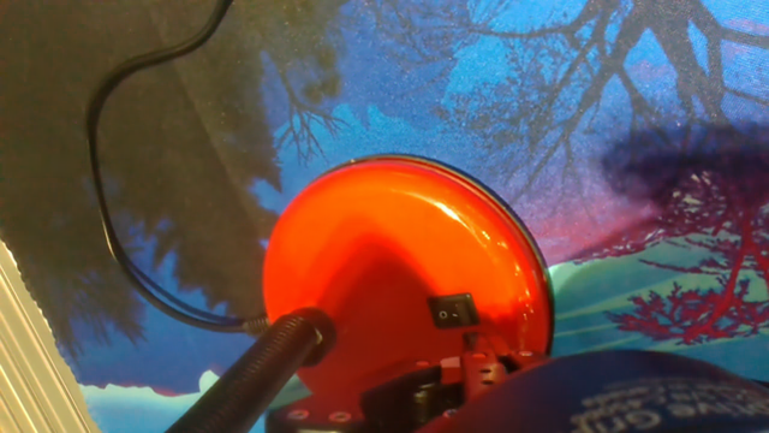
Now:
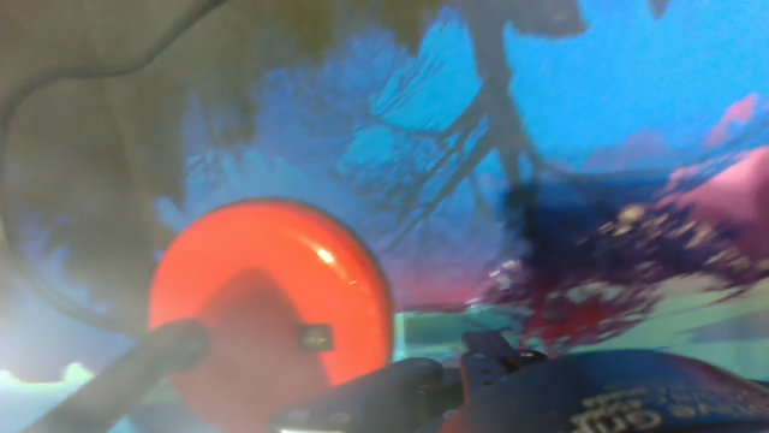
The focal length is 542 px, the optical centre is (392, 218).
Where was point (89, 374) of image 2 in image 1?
[218, 377]
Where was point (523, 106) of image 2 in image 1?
out of view
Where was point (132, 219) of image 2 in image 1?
[231, 210]
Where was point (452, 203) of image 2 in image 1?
[599, 115]
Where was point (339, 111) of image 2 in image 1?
[433, 30]
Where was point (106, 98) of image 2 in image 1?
[179, 83]
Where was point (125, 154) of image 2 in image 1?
[210, 141]
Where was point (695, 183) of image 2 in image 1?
out of view
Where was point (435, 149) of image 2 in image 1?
[565, 48]
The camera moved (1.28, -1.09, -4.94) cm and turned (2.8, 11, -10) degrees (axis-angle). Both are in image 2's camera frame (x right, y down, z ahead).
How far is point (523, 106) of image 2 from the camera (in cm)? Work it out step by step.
Same point in image 1: out of view, so can't triangulate
Estimated depth ≈ 25.2 cm
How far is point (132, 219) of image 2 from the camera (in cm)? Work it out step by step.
Same point in image 1: (231, 210)
Lens distortion: small
Without the rotation = (231, 210) rotated by (-2.8, -11, 10) degrees = (112, 197)
Shift in y = 197 - 219 = -22 px
Pixels from centre = 197 - 218 = -21 px
Depth = (focal length × move down - pixels from centre × move ahead) / shift = (542 × (-1.09) - (-21) × (-4.94)) / (-22) = (-590.78 - 103.74) / (-22) = -694.52 / (-22) = 31.6 cm
